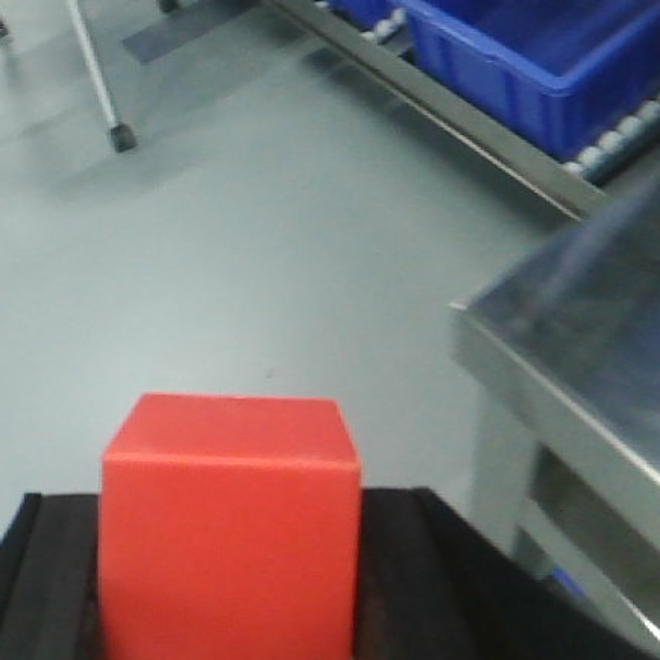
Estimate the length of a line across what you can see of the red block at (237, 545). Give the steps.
Actual size ≈ 3.6 cm
Endpoints: (100, 539), (356, 551)
Size in pixels = √((356 − 100)² + (551 − 539)²) = 256 px
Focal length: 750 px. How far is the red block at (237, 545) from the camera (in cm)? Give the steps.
Distance = focal length × actual size / size in pixels = 750 × 3.6 / 256 = 10.5 cm
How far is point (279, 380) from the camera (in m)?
1.149
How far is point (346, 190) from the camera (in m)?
1.374
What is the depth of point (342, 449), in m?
0.109
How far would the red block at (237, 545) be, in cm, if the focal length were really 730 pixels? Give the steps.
Distance = focal length × actual size / size in pixels = 730 × 3.6 / 256 = 10.3 cm
